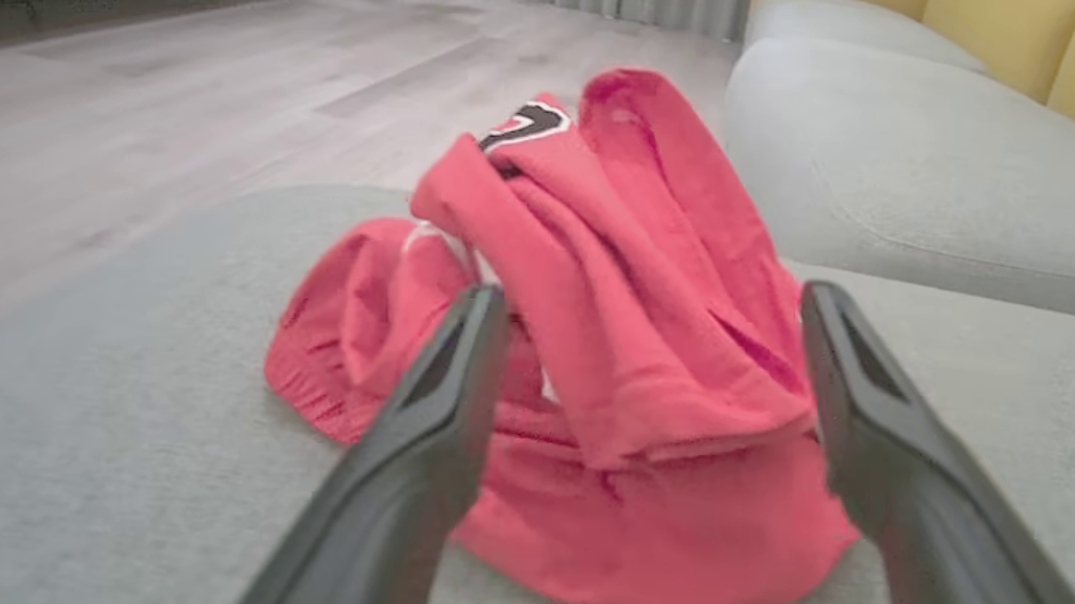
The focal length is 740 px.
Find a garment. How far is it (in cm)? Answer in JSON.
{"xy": [606, 335], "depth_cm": 20.4}
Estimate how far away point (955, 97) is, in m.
1.13
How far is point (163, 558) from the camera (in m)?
0.20
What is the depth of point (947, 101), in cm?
106.2
